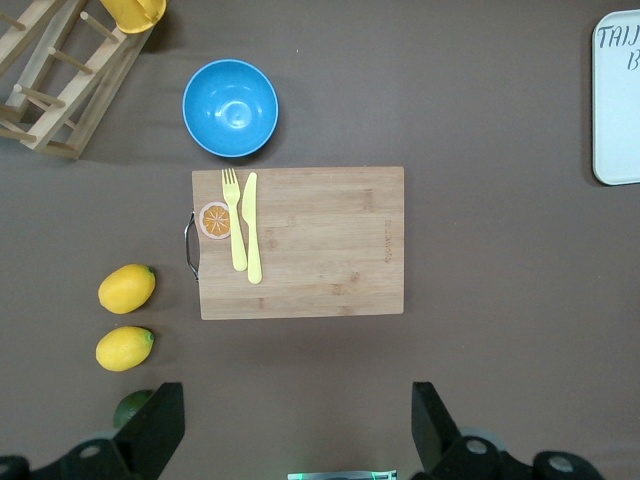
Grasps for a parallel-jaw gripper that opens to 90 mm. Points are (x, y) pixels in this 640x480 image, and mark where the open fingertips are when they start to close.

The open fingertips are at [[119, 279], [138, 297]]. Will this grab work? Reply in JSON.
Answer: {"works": false, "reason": "too_narrow"}

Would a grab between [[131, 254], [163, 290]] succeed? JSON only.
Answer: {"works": false, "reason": "slips"}

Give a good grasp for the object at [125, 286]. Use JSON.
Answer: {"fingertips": [[117, 262], [145, 310]]}

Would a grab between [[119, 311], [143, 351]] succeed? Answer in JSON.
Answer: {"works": false, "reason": "finger_hits_object"}

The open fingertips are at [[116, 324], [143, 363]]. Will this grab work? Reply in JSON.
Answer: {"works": true}

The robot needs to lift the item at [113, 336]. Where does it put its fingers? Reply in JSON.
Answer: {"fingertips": [[108, 325], [146, 365]]}

